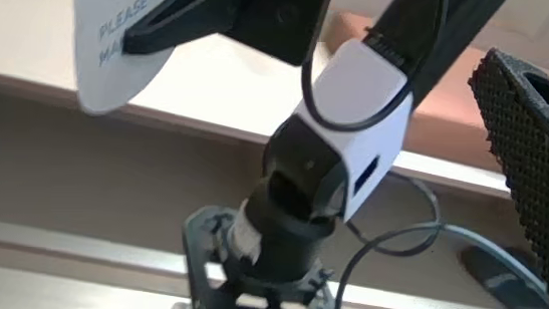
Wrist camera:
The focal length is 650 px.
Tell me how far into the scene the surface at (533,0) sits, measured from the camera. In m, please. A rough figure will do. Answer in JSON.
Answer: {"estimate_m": 1.5}
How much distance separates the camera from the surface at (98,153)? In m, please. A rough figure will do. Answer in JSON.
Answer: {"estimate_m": 1.3}
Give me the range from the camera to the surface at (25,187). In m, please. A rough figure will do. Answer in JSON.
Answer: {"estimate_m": 1.2}
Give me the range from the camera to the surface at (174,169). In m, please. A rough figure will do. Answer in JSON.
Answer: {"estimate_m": 1.3}
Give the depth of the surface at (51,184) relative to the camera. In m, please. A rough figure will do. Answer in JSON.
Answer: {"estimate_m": 1.3}
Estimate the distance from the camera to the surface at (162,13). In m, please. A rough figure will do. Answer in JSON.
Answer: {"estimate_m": 0.3}
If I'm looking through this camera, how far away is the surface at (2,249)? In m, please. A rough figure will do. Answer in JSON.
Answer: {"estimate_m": 1.1}
